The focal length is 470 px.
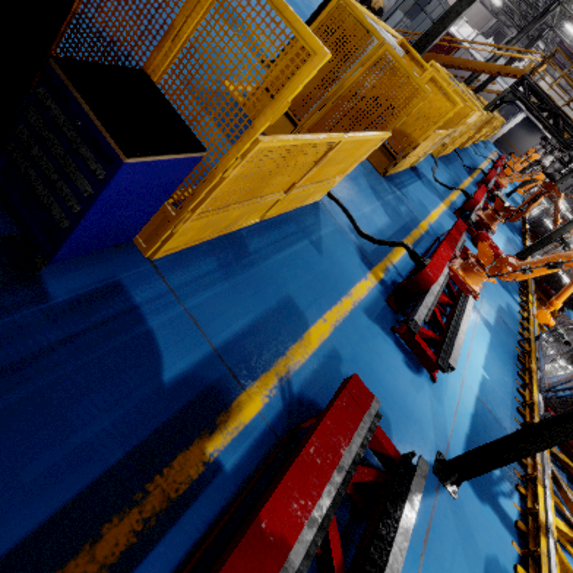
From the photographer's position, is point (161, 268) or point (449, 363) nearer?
point (161, 268)

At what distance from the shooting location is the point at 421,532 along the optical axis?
4.60 meters

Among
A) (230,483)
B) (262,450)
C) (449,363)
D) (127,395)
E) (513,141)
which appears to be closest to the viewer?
(127,395)

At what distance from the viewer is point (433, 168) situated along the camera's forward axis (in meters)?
15.6

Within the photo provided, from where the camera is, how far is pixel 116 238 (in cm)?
349

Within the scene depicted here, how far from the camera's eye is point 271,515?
2.73 m

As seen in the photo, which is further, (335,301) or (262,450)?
(335,301)

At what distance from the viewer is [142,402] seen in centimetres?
324

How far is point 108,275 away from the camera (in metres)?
3.61

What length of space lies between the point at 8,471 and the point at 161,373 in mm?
1189

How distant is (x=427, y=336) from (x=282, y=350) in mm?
3085

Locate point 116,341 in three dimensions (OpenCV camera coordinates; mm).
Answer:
(-1229, 379, 3344)

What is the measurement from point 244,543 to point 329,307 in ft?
11.4

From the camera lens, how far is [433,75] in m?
9.73

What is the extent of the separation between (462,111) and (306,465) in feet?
42.2

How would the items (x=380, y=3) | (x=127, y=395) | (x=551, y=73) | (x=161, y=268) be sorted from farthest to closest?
(x=551, y=73), (x=380, y=3), (x=161, y=268), (x=127, y=395)

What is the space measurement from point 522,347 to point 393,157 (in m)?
4.94

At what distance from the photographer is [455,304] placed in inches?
335

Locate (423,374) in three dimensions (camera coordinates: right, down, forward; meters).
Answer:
(1.79, 1.13, 6.45)

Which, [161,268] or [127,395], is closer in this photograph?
[127,395]

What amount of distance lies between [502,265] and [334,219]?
3407 millimetres

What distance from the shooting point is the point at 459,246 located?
1033 cm

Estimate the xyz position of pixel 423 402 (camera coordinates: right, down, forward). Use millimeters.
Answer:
(1659, 1391, 6020)
